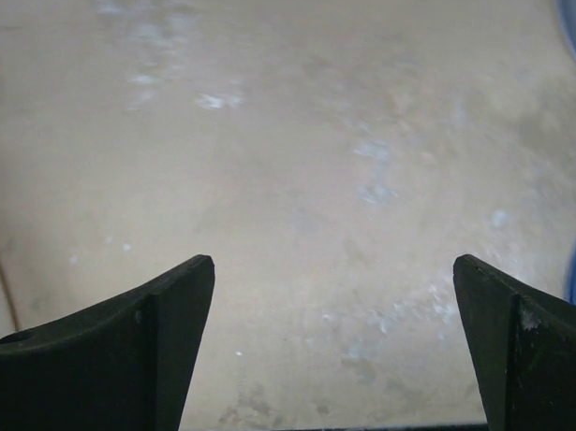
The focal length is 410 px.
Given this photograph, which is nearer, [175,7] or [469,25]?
[469,25]

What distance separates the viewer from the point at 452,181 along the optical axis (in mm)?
342

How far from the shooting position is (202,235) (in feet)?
1.389

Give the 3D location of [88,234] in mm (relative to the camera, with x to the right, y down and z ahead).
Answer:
(-214, 20, 464)

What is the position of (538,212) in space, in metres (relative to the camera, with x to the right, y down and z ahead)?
(0.216, -0.003, 0.326)

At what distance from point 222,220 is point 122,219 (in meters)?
0.113

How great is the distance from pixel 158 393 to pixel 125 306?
0.026 meters

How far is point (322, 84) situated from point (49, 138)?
296 millimetres

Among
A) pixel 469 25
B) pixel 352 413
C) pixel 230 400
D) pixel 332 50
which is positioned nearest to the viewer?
pixel 469 25

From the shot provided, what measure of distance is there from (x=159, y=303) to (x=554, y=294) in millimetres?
357

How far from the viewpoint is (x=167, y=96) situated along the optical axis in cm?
40.3

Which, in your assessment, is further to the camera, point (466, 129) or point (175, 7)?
point (175, 7)

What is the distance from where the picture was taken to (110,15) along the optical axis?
1.321 feet

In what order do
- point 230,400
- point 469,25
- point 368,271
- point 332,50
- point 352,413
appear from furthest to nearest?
point 230,400 → point 352,413 → point 368,271 → point 332,50 → point 469,25

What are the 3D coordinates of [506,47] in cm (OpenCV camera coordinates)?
(17.6, -13.7, 30.8)

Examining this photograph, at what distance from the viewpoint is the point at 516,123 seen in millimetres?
317

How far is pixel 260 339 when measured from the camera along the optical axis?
431 millimetres

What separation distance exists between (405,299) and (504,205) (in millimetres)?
126

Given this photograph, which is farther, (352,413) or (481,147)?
(352,413)

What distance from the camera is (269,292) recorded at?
41.6 centimetres

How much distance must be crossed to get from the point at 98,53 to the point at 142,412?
404mm

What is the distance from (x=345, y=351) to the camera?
40.6cm

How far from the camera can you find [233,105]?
385 mm
